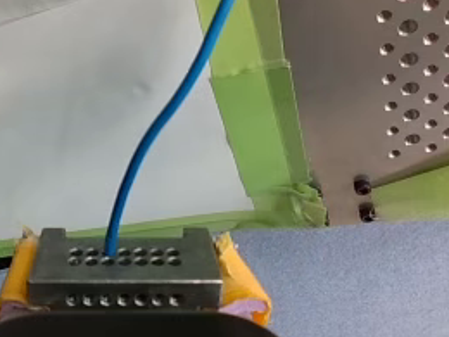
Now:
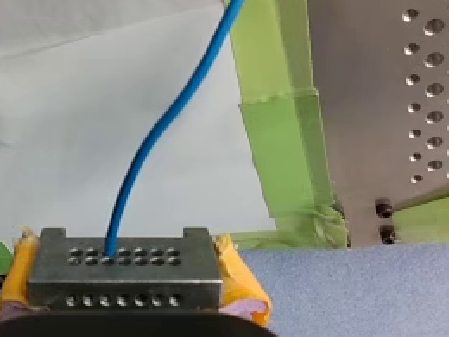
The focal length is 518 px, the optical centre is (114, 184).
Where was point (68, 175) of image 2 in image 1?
[40, 156]
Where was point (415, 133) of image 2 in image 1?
[391, 106]
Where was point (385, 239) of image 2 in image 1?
[365, 216]
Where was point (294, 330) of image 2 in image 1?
[277, 312]
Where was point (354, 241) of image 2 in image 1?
[333, 219]
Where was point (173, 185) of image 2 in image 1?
[148, 165]
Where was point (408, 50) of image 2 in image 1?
[381, 18]
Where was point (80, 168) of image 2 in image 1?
[52, 149]
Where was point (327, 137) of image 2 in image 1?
[301, 112]
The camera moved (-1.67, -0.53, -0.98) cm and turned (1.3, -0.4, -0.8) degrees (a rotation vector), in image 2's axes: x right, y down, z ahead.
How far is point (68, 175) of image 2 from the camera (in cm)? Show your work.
Same point in image 1: (40, 156)
Lens distortion: small
Without the rotation = (40, 156) rotated by (-1.3, 0.4, 0.8) degrees = (44, 167)
Parallax in x = 44 - 68 = -24 px
Pixels from centre = 44 - 114 = -70 px
Depth = (focal length * move right - pixels from centre * move ahead) / parallax = (518 * (-1.67) - (-70) * (-0.98)) / (-24) = (-865.06 - 68.6) / (-24) = -933.66 / (-24) = 38.9 cm
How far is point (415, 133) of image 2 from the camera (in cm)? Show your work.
Same point in image 1: (391, 106)
Lens distortion: small
Without the rotation = (391, 106) rotated by (-1.3, 0.4, 0.8) degrees = (396, 122)
Parallax in x = 396 - 415 = -19 px
Pixels from centre = 396 - 114 = 282 px
Depth = (focal length * move right - pixels from centre * move ahead) / parallax = (518 * (-1.67) - 282 * (-0.98)) / (-19) = (-865.06 - (-276.36)) / (-19) = -588.7 / (-19) = 31.0 cm
